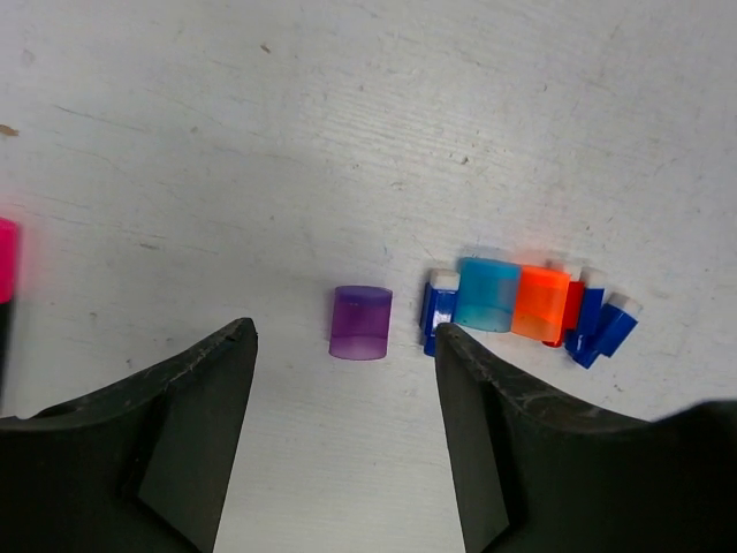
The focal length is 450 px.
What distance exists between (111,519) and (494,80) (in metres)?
0.198

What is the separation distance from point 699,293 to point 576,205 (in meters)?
0.086

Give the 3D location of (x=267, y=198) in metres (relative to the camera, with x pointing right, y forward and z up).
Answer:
(-0.039, 0.193, 0.035)

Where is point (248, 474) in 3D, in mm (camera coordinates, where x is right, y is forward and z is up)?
(-56, 227, -97)

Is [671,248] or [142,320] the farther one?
[671,248]

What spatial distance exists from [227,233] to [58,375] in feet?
0.333

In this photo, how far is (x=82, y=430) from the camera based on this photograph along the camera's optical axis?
6.1 cm

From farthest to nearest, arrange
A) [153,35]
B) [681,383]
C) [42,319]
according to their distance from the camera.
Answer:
[681,383], [42,319], [153,35]

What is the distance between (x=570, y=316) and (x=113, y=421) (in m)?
0.195

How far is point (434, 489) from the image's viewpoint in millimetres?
242

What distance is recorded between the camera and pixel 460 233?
0.678 feet

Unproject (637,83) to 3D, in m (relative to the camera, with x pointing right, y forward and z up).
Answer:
(0.123, 0.198, 0.088)

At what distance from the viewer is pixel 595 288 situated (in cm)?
20.8

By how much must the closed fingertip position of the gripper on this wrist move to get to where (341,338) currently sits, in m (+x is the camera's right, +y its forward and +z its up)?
(-0.003, 0.050, -0.008)

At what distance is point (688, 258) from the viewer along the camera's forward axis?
0.223 metres

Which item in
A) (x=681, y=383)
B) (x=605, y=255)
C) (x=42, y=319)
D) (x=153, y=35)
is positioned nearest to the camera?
(x=153, y=35)

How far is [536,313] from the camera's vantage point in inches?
7.97

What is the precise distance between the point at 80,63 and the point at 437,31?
0.141m

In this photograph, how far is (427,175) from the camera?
7.81 inches

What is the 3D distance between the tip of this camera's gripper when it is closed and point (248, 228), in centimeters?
7.4

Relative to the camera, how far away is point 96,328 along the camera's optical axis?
7.84 inches

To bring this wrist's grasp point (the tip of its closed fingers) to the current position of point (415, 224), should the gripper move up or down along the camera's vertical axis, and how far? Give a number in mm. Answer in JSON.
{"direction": "up", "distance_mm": 42}

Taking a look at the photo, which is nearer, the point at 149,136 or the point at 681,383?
the point at 149,136

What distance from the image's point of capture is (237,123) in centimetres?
18.4

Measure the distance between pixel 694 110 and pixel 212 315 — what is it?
0.239 meters

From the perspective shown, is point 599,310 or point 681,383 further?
point 681,383

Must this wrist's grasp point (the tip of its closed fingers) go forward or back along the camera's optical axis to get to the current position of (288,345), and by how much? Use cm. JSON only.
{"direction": "forward", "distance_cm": 6.2}
